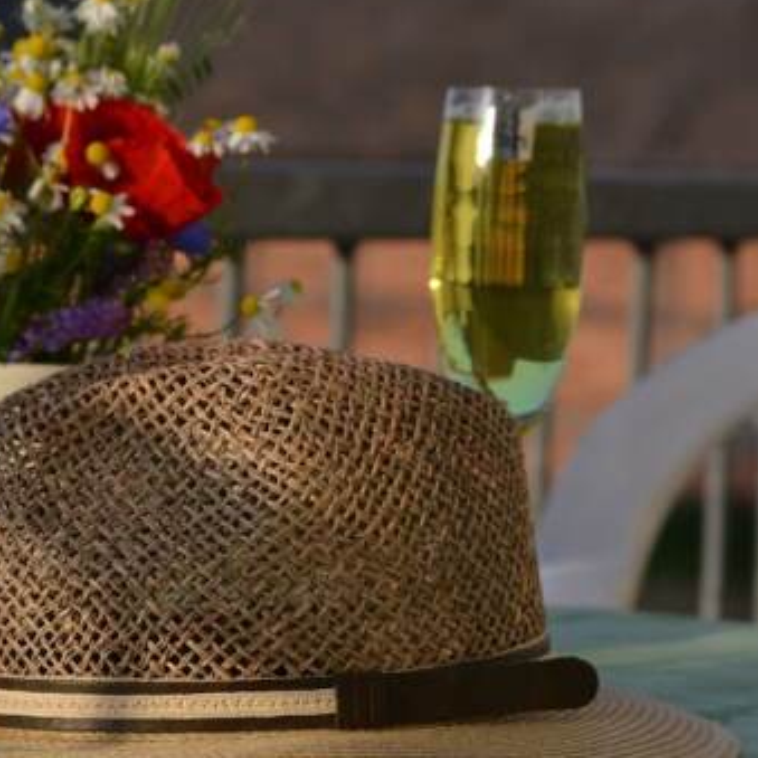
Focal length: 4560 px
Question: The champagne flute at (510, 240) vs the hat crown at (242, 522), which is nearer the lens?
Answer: the hat crown

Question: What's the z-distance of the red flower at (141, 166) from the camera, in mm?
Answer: 1578 millimetres

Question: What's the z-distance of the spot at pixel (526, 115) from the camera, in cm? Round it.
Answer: 171 centimetres

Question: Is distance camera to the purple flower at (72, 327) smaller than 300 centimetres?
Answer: yep

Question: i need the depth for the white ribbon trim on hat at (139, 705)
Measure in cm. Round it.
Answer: 139 centimetres

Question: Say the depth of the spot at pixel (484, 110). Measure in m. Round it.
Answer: 1.71 metres

